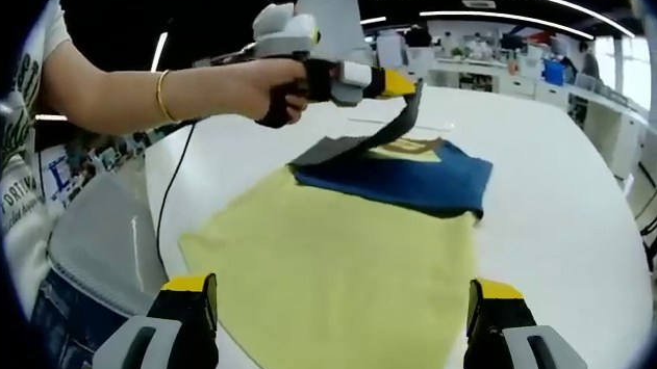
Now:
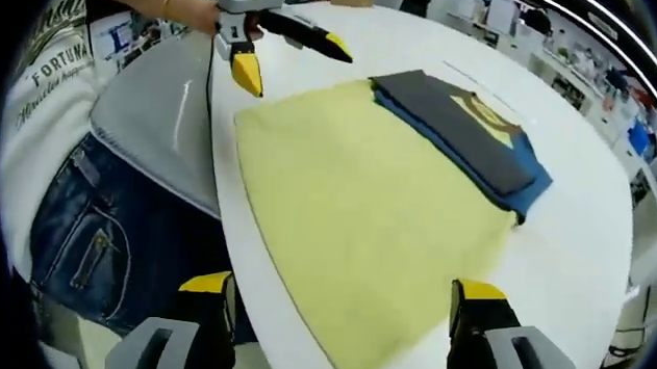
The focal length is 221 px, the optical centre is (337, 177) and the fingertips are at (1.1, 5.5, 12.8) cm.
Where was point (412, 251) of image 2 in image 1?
[382, 297]
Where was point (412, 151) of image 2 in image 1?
[350, 210]
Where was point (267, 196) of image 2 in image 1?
[230, 306]
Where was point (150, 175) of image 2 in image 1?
[120, 311]
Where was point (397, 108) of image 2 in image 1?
[320, 181]
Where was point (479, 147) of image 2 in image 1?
[408, 177]
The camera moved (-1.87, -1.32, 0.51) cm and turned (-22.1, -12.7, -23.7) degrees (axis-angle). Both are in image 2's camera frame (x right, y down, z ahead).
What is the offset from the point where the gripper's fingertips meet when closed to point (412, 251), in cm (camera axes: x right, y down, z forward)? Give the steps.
Same point in image 1: (382, 297)
Lens distortion: too large to triangulate
Estimated depth ~ 18.6 cm
Right of the camera ~ 6.8 cm
Down from the camera ~ 6.8 cm
Offset = (right, down, depth) - fingertips = (6.8, 6.8, 18.6) - (1.1, 5.5, 12.8) = (5.7, 1.3, 5.8) cm
Between the fingers? no
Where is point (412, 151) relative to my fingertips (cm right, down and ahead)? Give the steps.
Same point in image 1: (350, 210)
Lens distortion: too large to triangulate
Estimated depth ~ 26.6 cm
Right of the camera ~ 9.4 cm
Down from the camera ~ -3.3 cm
Offset = (right, down, depth) - fingertips = (9.4, -3.3, 26.6) - (1.1, 5.5, 12.8) = (8.3, -8.8, 13.8) cm
Between the fingers? no
